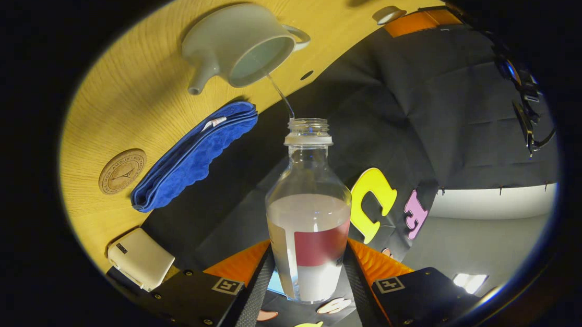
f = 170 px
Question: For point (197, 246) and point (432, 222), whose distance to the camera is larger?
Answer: Point (432, 222)

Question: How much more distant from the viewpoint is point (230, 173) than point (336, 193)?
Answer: 293 millimeters

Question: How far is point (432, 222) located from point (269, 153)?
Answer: 3466 millimeters

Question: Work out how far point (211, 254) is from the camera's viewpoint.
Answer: 318 millimeters

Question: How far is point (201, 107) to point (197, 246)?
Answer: 355 millimeters

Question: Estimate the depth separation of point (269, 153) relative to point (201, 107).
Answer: 261 millimeters

